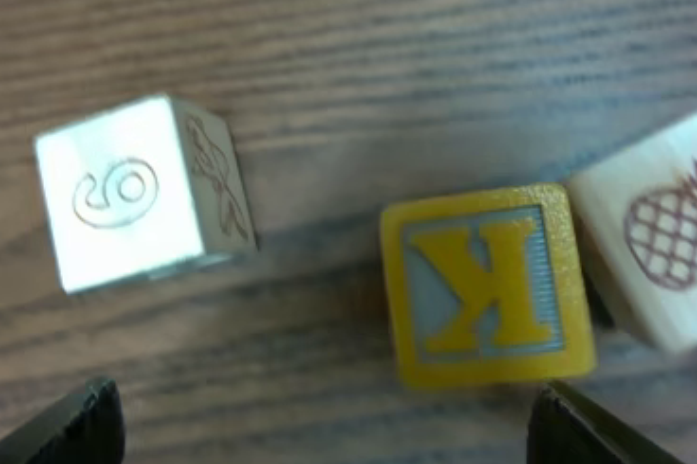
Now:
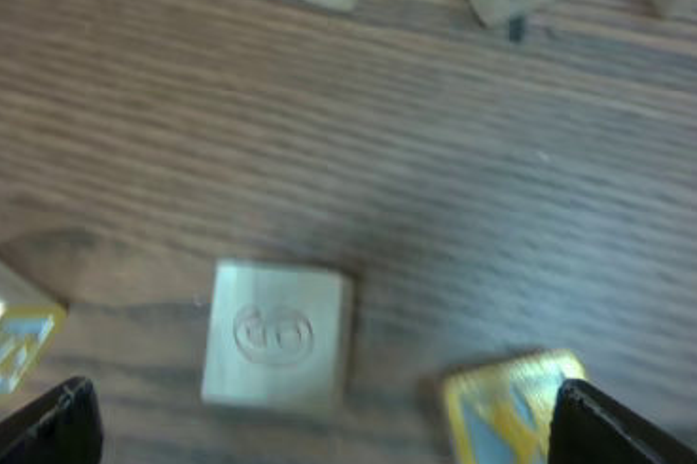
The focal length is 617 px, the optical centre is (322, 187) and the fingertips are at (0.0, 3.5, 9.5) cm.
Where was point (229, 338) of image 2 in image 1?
[69, 215]
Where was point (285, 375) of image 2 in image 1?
[139, 229]
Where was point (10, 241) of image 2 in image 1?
out of view
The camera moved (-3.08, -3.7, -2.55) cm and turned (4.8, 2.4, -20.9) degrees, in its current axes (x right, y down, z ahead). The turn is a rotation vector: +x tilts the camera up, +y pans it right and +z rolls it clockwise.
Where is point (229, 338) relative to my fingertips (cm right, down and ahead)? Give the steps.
In image 1: (69, 215)
Lens distortion: small
With the camera's turn undone = (69, 215) rotated by (-4.8, -2.4, 20.9) degrees = (36, 168)
Shift in x = 36 - 229 = -193 px
Pixels from centre = 36 - 322 = -286 px
Depth = (focal length * move right - pixels from centre * move ahead) / shift = (617 * (-3.08) - (-286) * (-2.55)) / (-193) = (-1900.36 - 729.3) / (-193) = -2629.66 / (-193) = 13.6 cm
Right of the camera = (x - centre x) * depth / focal length = (229 - 322) * 13.6 / 617 = -2.0 cm
Down from the camera = (y - centre y) * depth / focal length = (338 - 187) * 13.6 / 617 = 3.3 cm
From the fingertips = (right, down, depth) - fingertips = (-2.0, 3.3, 13.6) - (0.0, 3.5, 9.5) = (-2.0, -0.2, 4.1) cm
Is that point where the fingertips would close? no
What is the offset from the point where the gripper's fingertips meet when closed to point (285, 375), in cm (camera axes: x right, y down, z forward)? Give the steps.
In image 1: (139, 229)
Lens distortion: small
With the camera's turn undone = (139, 229) rotated by (-4.8, -2.4, 20.9) degrees = (98, 207)
Shift in x = 98 - 285 = -187 px
Pixels from centre = 98 - 322 = -224 px
Depth = (focal length * move right - pixels from centre * move ahead) / shift = (617 * (-3.08) - (-224) * (-2.55)) / (-187) = (-1900.36 - 571.2) / (-187) = -2471.56 / (-187) = 13.2 cm
Right of the camera = (x - centre x) * depth / focal length = (285 - 322) * 13.2 / 617 = -0.8 cm
Down from the camera = (y - centre y) * depth / focal length = (375 - 187) * 13.2 / 617 = 4.0 cm
From the fingertips = (right, down, depth) - fingertips = (-0.8, 4.0, 13.2) - (0.0, 3.5, 9.5) = (-0.8, 0.5, 3.7) cm
Is that point where the fingertips would close? no
